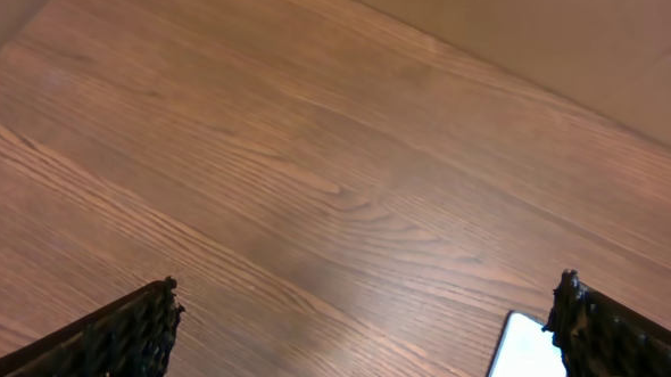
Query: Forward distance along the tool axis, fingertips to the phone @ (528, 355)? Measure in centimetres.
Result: Roughly 19.8 cm.
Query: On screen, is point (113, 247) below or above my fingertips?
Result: Point (113, 247) appears above the fingertips in the camera image.
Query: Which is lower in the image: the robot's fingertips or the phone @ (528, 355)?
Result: The phone @ (528, 355) is lower in the image.
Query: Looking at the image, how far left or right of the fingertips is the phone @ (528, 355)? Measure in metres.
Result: Roughly 0.189 m to the right for the phone @ (528, 355).
